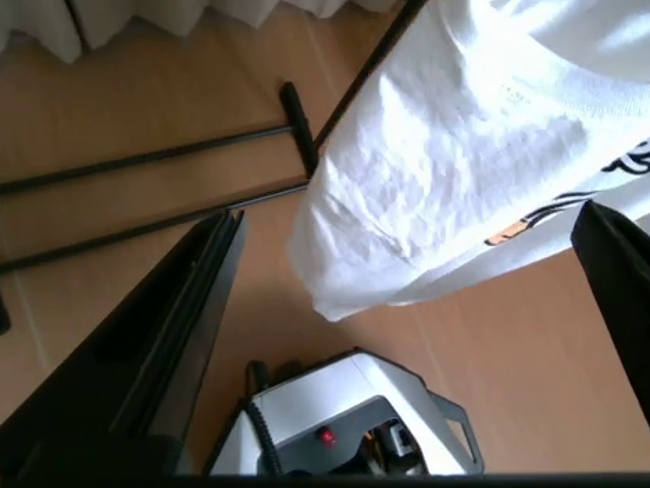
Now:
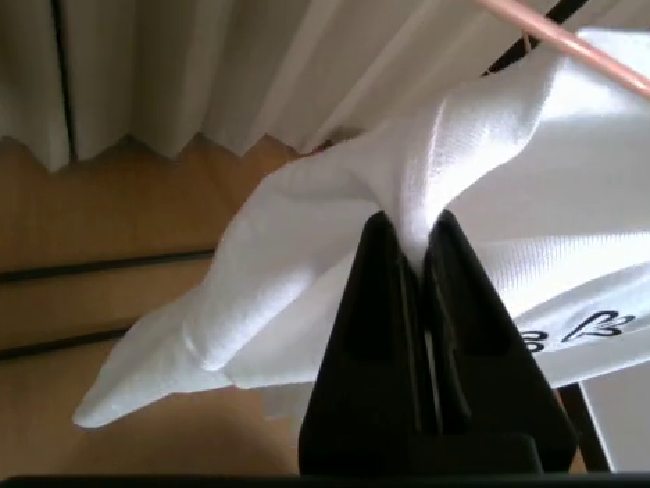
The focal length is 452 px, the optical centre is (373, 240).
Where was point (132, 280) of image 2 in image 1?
[172, 169]
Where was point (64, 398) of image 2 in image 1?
[133, 284]
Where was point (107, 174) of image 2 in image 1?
[124, 62]
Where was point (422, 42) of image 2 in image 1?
out of view
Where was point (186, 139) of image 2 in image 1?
[196, 12]
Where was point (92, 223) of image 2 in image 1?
[121, 115]
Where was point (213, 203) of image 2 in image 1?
[237, 82]
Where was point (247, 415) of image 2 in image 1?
[304, 288]
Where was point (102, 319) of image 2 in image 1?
[151, 209]
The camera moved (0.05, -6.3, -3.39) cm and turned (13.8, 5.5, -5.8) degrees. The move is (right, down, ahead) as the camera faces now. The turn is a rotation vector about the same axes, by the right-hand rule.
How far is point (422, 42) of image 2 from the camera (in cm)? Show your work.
Same point in image 1: out of view, so can't triangulate
Depth by eye ≈ 104.4 cm
